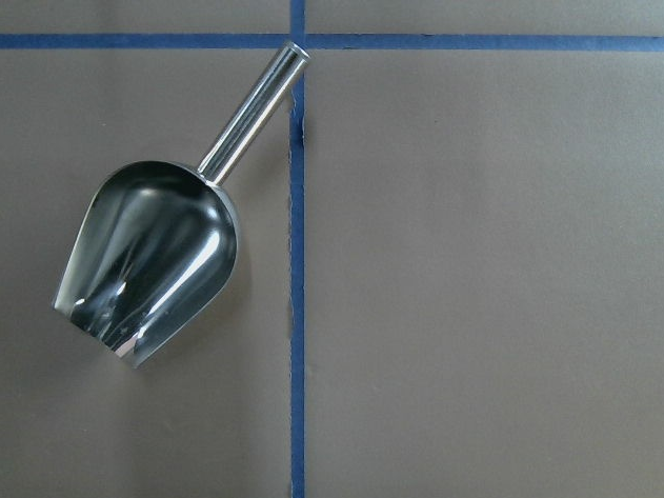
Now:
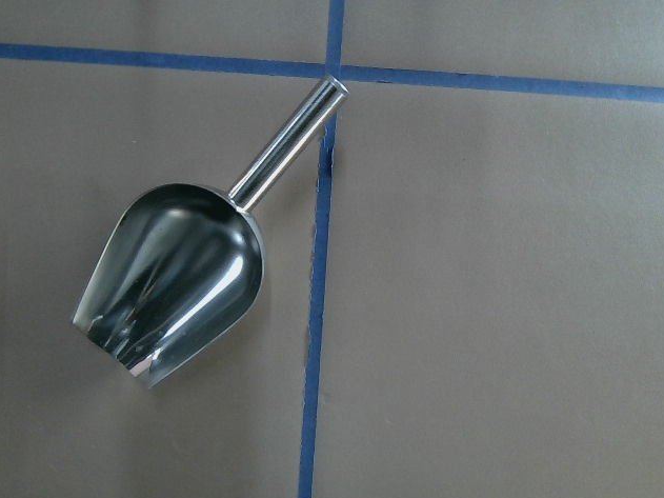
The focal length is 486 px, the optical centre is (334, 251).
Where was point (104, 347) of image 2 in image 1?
[88, 331]
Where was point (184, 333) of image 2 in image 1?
[166, 311]
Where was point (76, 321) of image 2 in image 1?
[58, 306]
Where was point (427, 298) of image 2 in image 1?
[407, 263]
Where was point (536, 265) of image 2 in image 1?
[514, 224]
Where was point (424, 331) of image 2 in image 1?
[406, 296]
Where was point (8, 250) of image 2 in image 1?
out of view
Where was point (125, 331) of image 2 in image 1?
[108, 313]
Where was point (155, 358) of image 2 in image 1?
[139, 338]
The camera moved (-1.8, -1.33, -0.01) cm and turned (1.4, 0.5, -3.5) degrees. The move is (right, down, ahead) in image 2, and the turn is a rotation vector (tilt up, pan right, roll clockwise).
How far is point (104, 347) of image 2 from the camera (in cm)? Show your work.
In image 1: (88, 331)
Lens distortion: small
Without the rotation = (88, 331) rotated by (-1.4, -0.5, 3.5) degrees = (77, 328)
Shift in x = 77 − 104 = -27 px
Pixels from centre = 77 − 334 = -257 px
Depth = (focal length × move right − pixels from centre × move ahead) ÷ shift = (486 × (-1.8) − (-257) × (-0.01)) ÷ (-27) = (-874.8 − 2.57) ÷ (-27) = -877.37 ÷ (-27) = 32.5 cm
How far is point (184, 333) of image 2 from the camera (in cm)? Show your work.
In image 1: (166, 311)
Lens distortion: small
Without the rotation = (166, 311) rotated by (-1.4, -0.5, 3.5) degrees = (157, 313)
Shift in x = 157 − 184 = -27 px
Pixels from centre = 157 − 334 = -177 px
Depth = (focal length × move right − pixels from centre × move ahead) ÷ shift = (486 × (-1.8) − (-177) × (-0.01)) ÷ (-27) = (-874.8 − 1.77) ÷ (-27) = -876.57 ÷ (-27) = 32.5 cm
